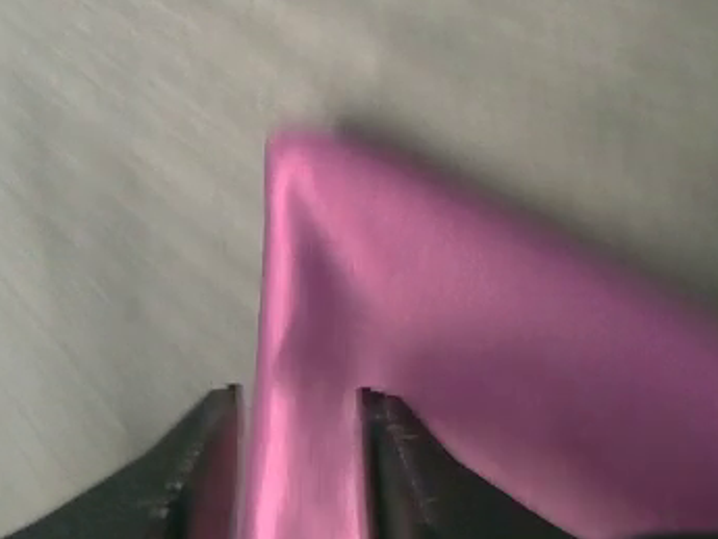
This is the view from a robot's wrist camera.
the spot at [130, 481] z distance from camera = 9.4 centimeters
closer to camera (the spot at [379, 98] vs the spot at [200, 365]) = the spot at [379, 98]
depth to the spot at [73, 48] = 21.4 centimeters
